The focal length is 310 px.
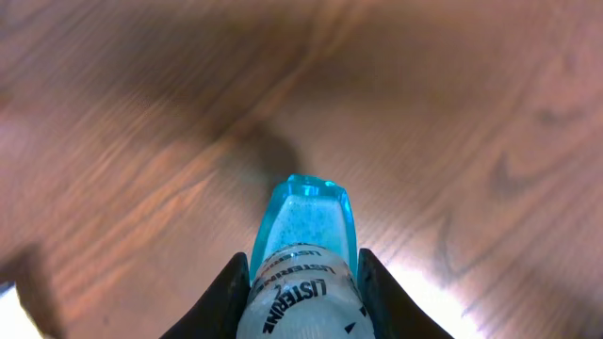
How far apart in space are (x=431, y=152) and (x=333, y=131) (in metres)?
0.092

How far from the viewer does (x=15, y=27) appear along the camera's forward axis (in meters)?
0.294

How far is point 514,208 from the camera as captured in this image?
0.900 ft

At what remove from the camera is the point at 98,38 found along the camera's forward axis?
0.959ft

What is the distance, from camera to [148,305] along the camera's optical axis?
0.881ft

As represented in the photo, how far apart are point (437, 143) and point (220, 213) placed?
0.208 metres

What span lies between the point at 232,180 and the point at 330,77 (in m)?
0.132

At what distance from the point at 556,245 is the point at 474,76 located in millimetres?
169

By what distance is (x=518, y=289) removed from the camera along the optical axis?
26.7cm

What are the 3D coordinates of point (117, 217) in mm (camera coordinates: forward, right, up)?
(276, -165, -45)

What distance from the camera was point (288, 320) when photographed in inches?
2.49

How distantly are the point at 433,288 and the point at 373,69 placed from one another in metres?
0.207

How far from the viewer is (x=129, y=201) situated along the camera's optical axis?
277 mm

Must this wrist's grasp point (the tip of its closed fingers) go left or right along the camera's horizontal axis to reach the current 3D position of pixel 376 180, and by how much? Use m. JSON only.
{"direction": "right", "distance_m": 0.071}

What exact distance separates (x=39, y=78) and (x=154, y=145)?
5.20 inches

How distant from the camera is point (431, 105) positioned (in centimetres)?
28.4

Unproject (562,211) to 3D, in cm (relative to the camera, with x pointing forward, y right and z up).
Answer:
(27.3, 23.9, -3.9)

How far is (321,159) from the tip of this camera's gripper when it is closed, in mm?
191

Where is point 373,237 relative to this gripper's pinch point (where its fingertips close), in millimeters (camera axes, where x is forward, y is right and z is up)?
(178, 67, -27)

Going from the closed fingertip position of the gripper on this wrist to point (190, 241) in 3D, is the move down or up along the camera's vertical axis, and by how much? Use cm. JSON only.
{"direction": "down", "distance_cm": 3.1}

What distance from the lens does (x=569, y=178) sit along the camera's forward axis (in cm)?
27.6

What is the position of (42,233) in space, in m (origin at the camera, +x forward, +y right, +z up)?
(0.275, -0.232, -0.059)
